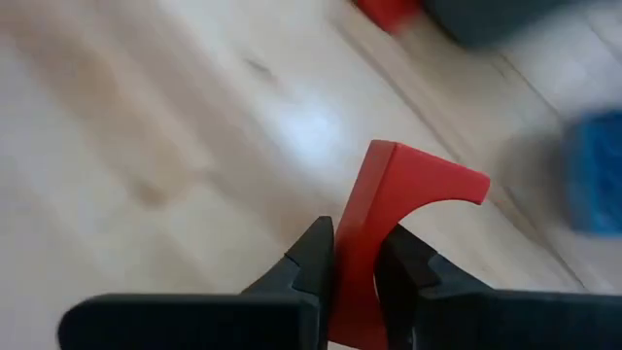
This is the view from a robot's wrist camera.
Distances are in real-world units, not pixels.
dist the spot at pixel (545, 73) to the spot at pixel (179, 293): 0.267 metres
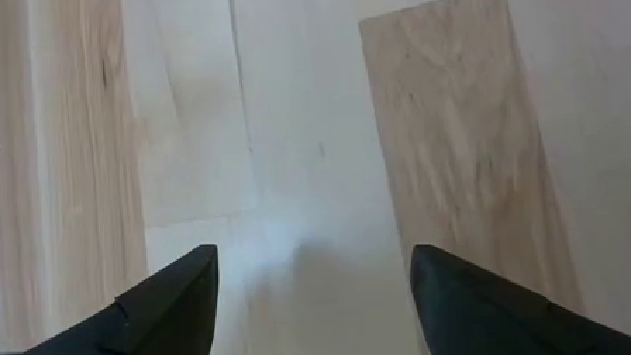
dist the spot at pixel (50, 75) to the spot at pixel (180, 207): 0.080 metres
